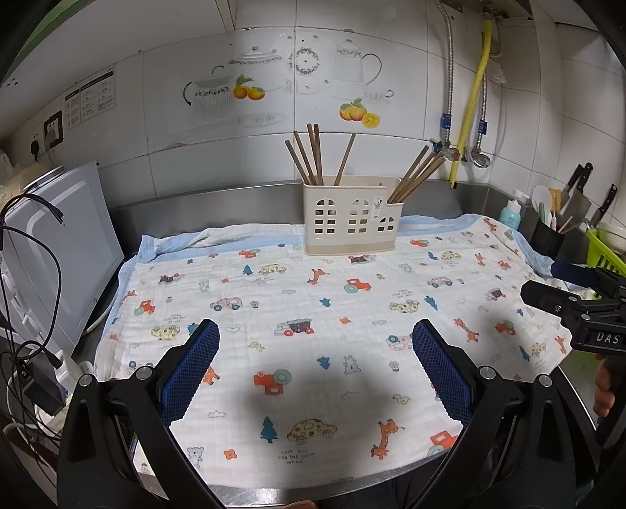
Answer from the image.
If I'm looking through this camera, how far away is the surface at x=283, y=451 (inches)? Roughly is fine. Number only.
7
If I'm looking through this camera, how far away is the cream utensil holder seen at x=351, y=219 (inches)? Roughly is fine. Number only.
17
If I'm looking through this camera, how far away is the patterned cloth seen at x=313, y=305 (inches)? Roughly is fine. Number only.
14
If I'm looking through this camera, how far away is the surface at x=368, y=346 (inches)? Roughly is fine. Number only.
12
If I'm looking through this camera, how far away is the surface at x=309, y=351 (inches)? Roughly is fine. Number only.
12
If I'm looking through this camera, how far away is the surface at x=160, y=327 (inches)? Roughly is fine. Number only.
12
